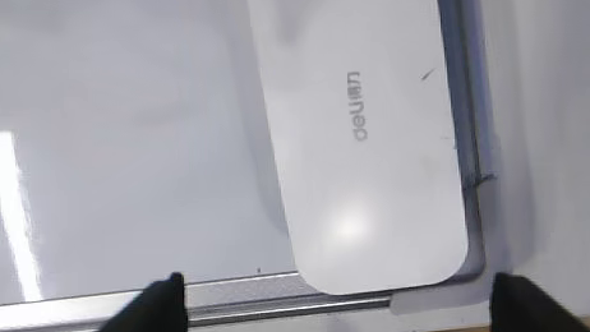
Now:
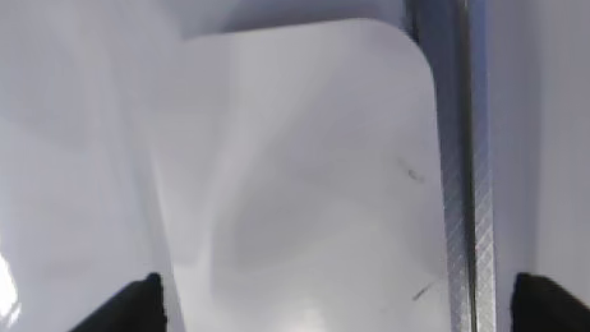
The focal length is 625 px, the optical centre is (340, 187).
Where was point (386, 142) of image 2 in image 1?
out of view
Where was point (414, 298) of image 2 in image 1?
[422, 79]
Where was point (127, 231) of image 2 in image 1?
[223, 83]
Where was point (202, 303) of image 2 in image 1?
[279, 89]
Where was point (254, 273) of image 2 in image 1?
[314, 66]
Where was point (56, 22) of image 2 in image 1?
out of view
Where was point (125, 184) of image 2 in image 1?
[223, 46]
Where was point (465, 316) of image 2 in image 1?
[468, 139]
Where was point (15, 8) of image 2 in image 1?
out of view
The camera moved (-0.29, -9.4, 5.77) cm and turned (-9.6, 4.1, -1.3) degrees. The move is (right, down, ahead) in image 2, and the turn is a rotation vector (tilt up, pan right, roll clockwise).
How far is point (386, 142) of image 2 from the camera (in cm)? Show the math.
Match in image 1: out of view, so can't triangulate
Depth ≈ 13.2 cm
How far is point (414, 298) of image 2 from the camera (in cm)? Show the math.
Match in image 1: (422, 79)
Lens distortion: small
Without the rotation = (422, 79) rotated by (9.6, -4.1, 1.3) degrees = (383, -30)
Disparity in y = -30 - 298 = -328 px
Pixels from centre = -30 - 187 = -217 px
Depth = (focal length * move down - pixels from centre * move ahead) / disparity = (625 * (-9.4) - (-217) * 5.77) / (-328) = (-5875 - (-1252.09)) / (-328) = -4622.91 / (-328) = 14.1 cm
